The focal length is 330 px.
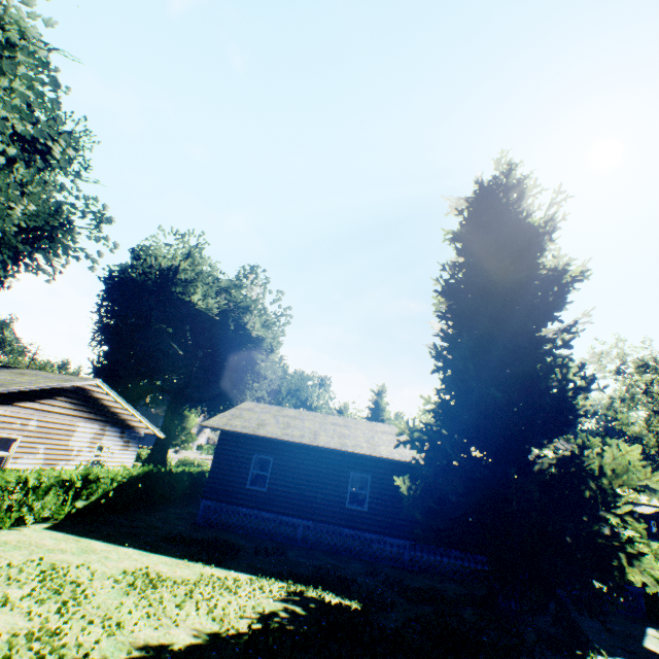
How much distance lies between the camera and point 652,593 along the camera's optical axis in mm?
14328

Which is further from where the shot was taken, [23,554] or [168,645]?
[23,554]

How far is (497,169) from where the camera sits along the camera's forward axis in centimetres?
1830

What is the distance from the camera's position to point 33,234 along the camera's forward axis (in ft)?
66.5

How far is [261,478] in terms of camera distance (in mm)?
25781

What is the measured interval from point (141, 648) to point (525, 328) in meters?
14.9

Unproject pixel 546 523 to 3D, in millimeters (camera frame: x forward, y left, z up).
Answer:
(10000, -6578, -5891)

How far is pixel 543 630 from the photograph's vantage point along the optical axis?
10758mm

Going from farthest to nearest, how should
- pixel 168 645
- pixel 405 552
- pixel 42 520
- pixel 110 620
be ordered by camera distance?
pixel 405 552 > pixel 42 520 > pixel 110 620 > pixel 168 645

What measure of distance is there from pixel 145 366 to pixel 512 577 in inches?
1211

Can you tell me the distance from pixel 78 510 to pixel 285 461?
347 inches

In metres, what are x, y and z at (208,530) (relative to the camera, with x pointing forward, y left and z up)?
(15.29, 5.61, -9.34)

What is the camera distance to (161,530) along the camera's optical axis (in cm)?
1401

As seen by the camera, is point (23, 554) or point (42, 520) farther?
point (42, 520)

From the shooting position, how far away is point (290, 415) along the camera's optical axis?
20.8 m

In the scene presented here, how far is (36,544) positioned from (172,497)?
394 inches

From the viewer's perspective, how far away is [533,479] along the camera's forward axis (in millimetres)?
9914

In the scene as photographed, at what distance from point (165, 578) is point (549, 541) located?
12.8m

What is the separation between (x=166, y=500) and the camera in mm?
20047

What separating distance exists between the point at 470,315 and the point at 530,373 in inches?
140

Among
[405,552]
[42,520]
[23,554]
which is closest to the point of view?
[23,554]

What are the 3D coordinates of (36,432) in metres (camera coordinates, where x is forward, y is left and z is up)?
(15.26, 13.57, -4.79)

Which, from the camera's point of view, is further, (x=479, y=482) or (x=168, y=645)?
(x=479, y=482)
